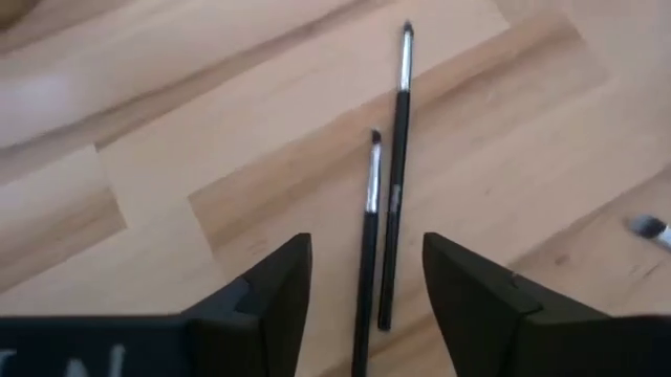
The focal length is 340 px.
<question>Farther one, the spot at pixel [456, 247] or the spot at pixel [129, 110]?
Options: the spot at pixel [456, 247] | the spot at pixel [129, 110]</question>
<answer>the spot at pixel [129, 110]</answer>
<question>Farther one, the spot at pixel [477, 345] or the spot at pixel [614, 314]?
Options: the spot at pixel [614, 314] | the spot at pixel [477, 345]</question>
<answer>the spot at pixel [614, 314]</answer>
<question>Give me the depth of the spot at pixel [642, 109].
Options: 16.4 centimeters | 8.6 centimeters</question>
<answer>16.4 centimeters</answer>
<question>How far does the spot at pixel [643, 28] lie from the point of view of this shot?
Options: 17.4 centimeters | 29.7 centimeters | 10.2 centimeters</question>
<answer>17.4 centimeters</answer>
<question>how far away is the spot at pixel [163, 16] from the camera in this shot
Options: 17.7 centimeters | 28.3 centimeters | 72.6 centimeters | 45.3 centimeters</question>
<answer>17.7 centimeters</answer>
<question>What's the length of the vector from the spot at pixel [642, 109] to the spot at pixel [163, 16]?
Options: 50.6 centimeters | 12.0 centimeters | 103.6 centimeters | 24.7 centimeters</question>
<answer>24.7 centimeters</answer>
